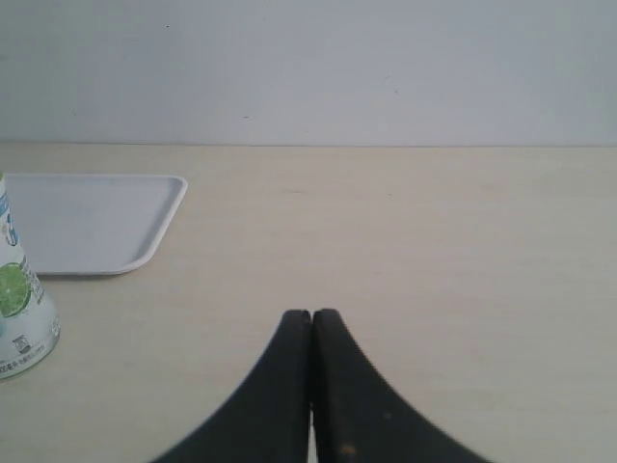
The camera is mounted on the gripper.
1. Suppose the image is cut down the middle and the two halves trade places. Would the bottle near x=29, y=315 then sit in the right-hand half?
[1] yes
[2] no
[1]
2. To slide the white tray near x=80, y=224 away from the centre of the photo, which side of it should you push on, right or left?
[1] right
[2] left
[1]
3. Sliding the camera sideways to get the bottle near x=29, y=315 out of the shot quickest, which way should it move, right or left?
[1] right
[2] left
[1]
